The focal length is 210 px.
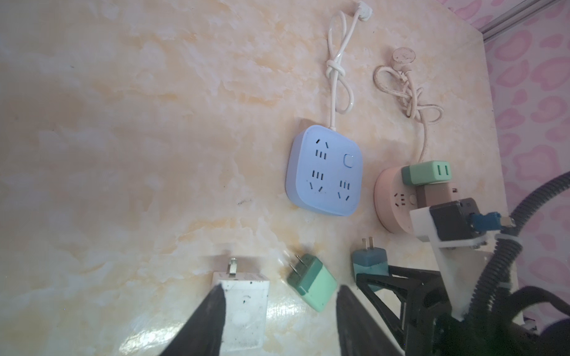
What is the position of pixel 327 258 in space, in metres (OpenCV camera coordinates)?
(0.056, 0.100, 0.277)

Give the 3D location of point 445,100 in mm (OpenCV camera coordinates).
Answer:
(352, -159, 468)

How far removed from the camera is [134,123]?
199 mm

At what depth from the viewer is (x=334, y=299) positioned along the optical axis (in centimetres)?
27.4

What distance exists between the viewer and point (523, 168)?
0.56 metres

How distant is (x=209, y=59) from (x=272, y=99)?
3.35 inches

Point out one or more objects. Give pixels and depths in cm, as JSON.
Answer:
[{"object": "pink strip", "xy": [392, 199], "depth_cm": 30.4}, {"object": "white plug", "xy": [244, 308], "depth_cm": 19.2}]

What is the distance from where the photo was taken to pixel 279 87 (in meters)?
0.28

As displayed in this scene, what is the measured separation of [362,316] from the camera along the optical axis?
0.239ft

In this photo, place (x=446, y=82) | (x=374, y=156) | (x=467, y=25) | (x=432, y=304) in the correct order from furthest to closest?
(x=467, y=25) > (x=446, y=82) > (x=374, y=156) > (x=432, y=304)

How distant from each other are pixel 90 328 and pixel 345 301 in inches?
8.41

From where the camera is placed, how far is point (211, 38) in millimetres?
245

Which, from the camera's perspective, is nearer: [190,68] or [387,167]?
[190,68]

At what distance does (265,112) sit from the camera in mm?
265

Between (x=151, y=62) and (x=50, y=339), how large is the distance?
0.24 m

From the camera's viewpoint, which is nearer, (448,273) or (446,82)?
(448,273)

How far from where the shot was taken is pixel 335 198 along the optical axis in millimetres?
258

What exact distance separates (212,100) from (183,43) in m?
0.07
